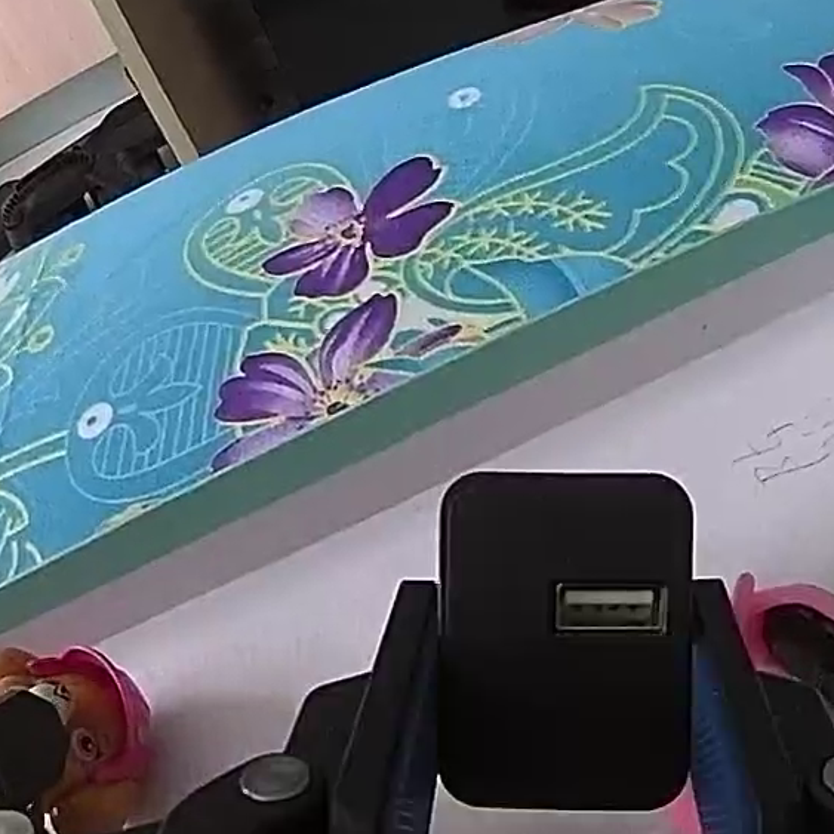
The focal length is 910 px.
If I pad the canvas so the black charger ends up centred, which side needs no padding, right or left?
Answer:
Left
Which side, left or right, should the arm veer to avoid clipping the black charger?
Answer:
Left
